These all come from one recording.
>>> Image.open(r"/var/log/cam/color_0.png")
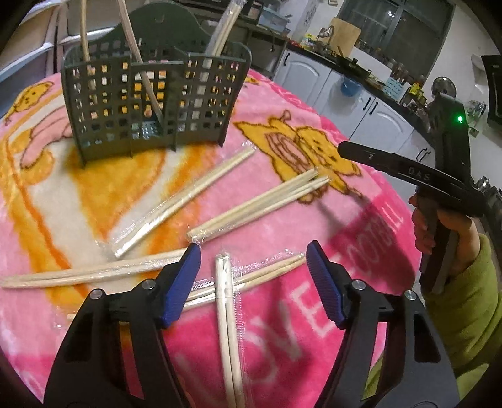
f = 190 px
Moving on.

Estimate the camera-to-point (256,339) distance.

10.7 cm

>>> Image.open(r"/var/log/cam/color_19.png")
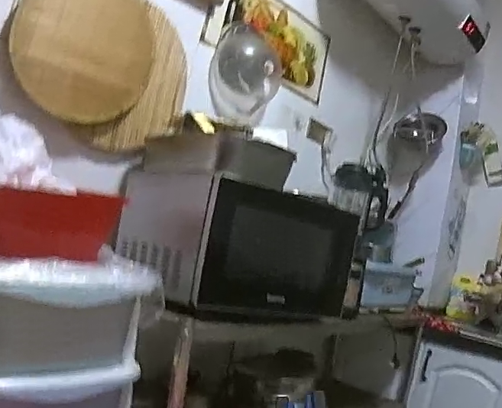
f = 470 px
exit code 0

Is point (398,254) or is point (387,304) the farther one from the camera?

Point (398,254)

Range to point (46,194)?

68.7 cm

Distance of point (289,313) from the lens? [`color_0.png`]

12.6 cm

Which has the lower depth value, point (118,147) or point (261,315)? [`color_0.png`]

Point (261,315)

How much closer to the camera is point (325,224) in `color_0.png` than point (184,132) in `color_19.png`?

80.7 cm

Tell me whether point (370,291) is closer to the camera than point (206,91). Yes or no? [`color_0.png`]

Yes

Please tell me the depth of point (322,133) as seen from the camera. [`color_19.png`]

174.5 cm

